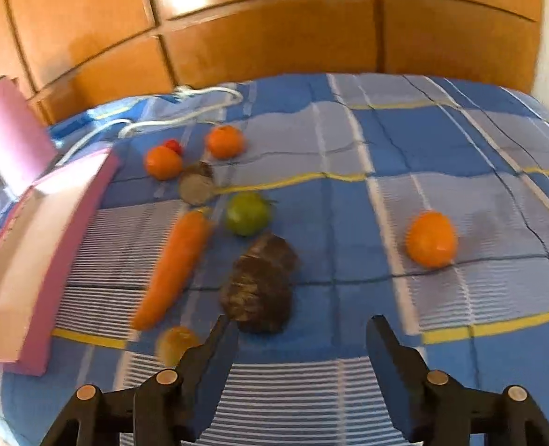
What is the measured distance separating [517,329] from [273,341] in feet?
0.48

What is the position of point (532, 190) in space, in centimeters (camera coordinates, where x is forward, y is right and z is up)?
(18.9, 24.0, 3.7)

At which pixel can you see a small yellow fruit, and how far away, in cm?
(175, 343), 13.6 cm

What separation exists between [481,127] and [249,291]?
1.102ft

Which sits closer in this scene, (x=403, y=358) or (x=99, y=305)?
(x=403, y=358)

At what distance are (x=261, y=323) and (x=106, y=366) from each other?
113 millimetres

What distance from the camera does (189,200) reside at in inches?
9.60

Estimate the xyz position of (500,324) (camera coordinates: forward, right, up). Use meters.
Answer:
(0.119, 0.129, -0.057)

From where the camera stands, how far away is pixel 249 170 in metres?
0.28

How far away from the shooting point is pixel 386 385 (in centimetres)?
7.8

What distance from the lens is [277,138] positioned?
1.006 feet

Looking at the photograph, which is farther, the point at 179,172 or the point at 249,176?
the point at 179,172

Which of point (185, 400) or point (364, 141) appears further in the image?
point (364, 141)

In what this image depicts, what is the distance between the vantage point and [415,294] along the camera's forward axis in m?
0.15

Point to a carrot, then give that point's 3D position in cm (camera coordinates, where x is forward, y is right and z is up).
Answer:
(175, 263), at (18.0, -6.5, -2.6)

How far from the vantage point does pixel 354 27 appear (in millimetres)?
399

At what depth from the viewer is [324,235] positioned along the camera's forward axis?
7.71 inches

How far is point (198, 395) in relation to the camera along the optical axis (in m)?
0.07

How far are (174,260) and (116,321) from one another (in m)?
0.06

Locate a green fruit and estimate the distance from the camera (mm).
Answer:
(247, 213), 197 mm
